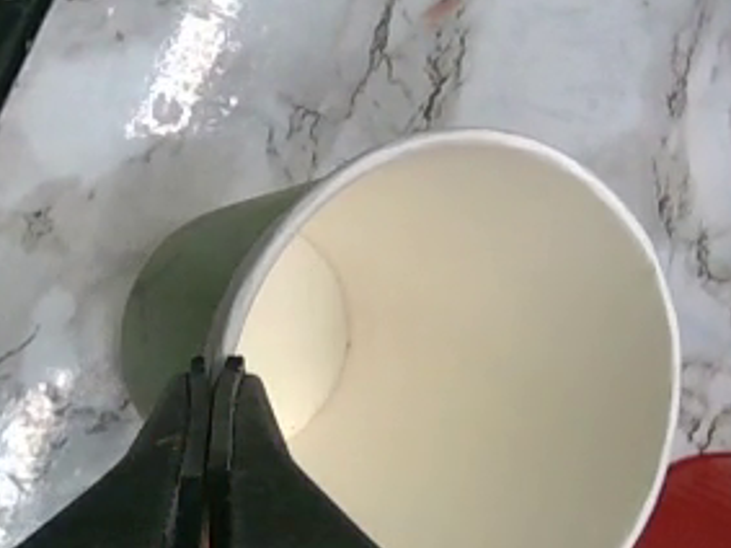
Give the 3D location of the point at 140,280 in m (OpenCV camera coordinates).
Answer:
(-0.056, 0.002, 0.247)

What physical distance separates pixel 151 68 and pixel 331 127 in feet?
0.164

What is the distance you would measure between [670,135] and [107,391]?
0.179 meters

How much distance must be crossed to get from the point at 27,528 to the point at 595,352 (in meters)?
0.147

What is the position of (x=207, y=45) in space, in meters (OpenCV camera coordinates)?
(-0.040, -0.057, 0.250)

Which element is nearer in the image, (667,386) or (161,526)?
(161,526)

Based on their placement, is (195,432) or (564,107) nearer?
(195,432)

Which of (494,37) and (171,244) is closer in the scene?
(171,244)

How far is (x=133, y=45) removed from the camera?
243 millimetres

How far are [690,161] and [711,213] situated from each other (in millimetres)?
18

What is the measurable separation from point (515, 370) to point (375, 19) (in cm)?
10.9

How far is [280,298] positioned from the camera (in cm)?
23.8

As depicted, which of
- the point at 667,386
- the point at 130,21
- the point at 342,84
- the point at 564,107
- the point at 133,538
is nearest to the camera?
the point at 133,538

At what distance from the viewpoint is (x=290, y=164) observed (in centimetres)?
26.3

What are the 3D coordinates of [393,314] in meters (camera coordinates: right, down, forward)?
(0.006, 0.009, 0.229)

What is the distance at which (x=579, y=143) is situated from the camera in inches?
11.71

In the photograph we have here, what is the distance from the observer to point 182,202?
253 mm

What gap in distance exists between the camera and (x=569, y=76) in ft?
0.961

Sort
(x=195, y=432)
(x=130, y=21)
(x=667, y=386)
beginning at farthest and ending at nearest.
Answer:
1. (x=130, y=21)
2. (x=667, y=386)
3. (x=195, y=432)

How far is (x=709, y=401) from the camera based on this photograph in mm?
329

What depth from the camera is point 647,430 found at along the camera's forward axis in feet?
0.608

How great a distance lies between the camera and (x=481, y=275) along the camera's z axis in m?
0.205

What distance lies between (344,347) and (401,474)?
4.0 centimetres
